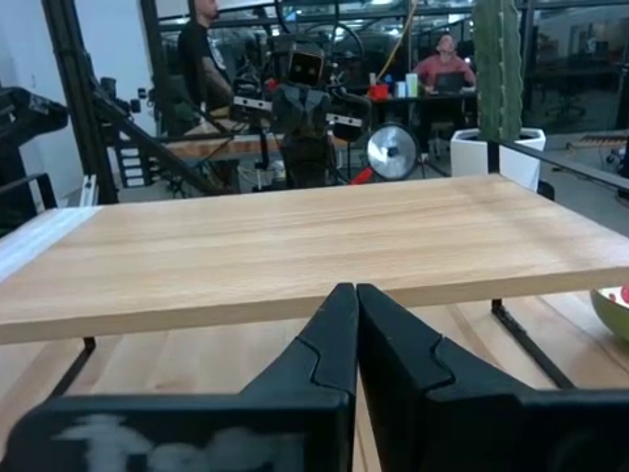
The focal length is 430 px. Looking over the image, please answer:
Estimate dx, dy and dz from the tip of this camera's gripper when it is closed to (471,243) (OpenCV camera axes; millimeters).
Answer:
(79, -14, 138)

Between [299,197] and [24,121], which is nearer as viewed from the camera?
[299,197]

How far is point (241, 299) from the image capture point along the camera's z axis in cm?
20.6

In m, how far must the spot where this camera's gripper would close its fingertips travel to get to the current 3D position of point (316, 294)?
0.099

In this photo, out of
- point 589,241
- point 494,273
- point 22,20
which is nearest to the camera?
point 494,273

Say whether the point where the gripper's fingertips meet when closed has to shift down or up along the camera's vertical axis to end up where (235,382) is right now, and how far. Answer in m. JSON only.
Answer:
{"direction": "down", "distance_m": 0.108}

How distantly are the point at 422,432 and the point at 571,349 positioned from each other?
0.386 meters

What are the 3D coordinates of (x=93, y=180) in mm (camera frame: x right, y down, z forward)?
(-372, -94, 722)

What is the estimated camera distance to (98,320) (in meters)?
0.203

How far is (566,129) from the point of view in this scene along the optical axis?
362.7cm

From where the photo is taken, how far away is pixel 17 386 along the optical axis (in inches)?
15.08

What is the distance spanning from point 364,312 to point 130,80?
253.8 centimetres

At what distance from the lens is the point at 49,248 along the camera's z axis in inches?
11.43

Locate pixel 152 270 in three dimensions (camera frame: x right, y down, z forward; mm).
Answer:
(-92, 20, 244)

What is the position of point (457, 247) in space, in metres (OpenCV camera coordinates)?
(0.082, 0.006, 0.243)

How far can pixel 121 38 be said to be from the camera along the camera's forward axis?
220.9 centimetres

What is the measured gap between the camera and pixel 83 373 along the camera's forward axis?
39.7 cm

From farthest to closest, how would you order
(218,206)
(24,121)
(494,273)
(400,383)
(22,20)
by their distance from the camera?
(22,20) → (24,121) → (218,206) → (494,273) → (400,383)

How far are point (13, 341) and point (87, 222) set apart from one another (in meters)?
0.152

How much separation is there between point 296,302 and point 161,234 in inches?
5.54

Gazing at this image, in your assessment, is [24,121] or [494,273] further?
[24,121]

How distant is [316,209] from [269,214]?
36 mm

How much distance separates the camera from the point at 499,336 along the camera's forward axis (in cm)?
40.0

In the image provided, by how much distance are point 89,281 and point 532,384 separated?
330 millimetres

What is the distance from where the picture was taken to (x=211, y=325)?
0.669 ft

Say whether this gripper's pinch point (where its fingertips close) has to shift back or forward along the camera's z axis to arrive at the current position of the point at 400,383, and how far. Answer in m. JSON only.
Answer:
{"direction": "back", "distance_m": 0.039}

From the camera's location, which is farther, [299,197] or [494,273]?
[299,197]
